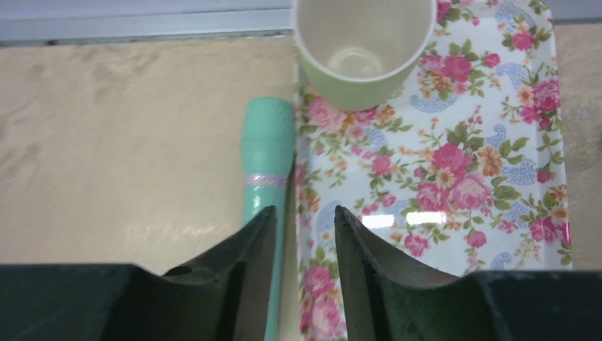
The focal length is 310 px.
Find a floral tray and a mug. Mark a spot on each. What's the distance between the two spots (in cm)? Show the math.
Floral tray: at (439, 163), depth: about 26.1 cm
Mug: at (362, 38), depth: about 25.7 cm
Offset across the image: about 12.3 cm
Depth offset = 26.1 - 25.7 = 0.4 cm
Distance = sqrt(offset across the image^2 + depth offset^2) = sqrt(12.3^2 + 0.4^2) = 12.3 cm
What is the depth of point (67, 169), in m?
0.293
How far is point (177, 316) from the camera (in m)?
0.047
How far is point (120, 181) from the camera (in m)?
0.288
